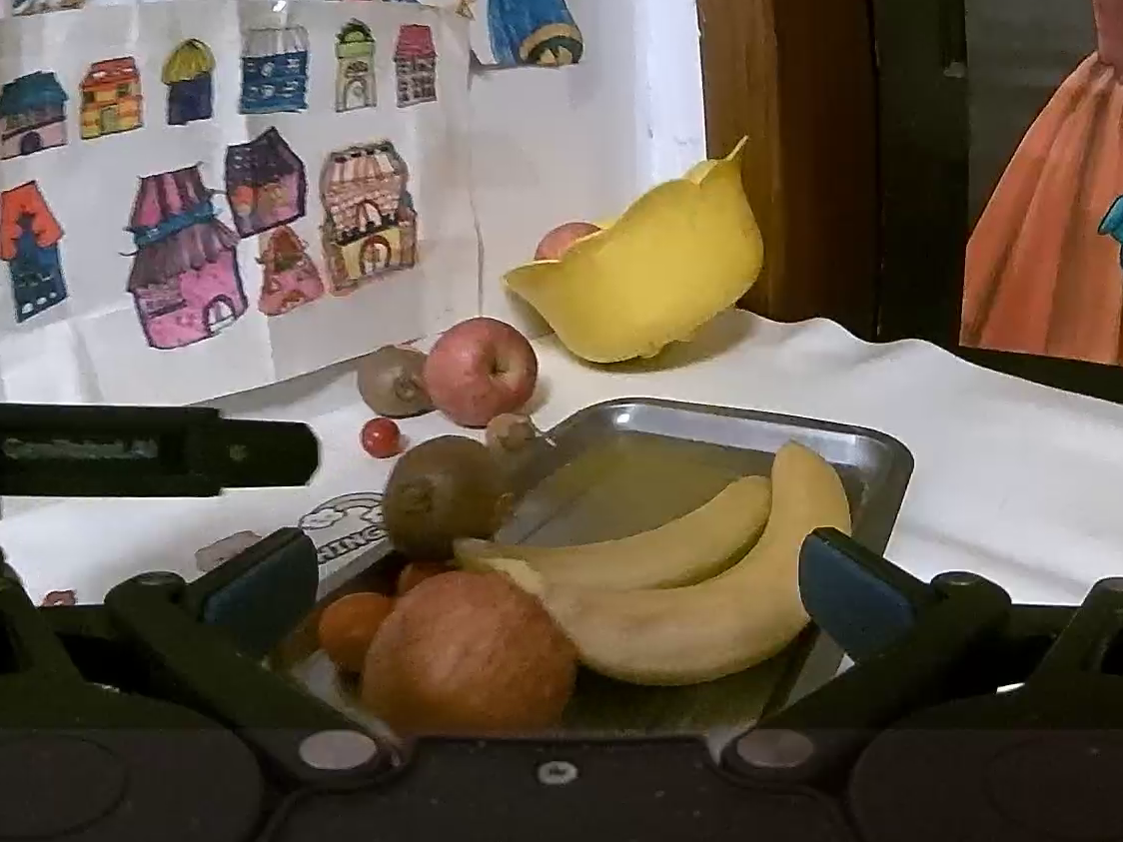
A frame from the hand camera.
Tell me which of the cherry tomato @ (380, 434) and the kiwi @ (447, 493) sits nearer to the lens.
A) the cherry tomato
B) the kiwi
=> B) the kiwi
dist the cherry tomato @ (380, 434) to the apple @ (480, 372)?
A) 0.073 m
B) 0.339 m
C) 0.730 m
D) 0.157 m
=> A) 0.073 m
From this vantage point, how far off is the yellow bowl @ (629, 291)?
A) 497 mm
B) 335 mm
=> A) 497 mm
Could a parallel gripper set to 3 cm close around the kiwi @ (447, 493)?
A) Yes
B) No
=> B) No
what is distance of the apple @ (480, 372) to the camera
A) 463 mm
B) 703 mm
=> A) 463 mm
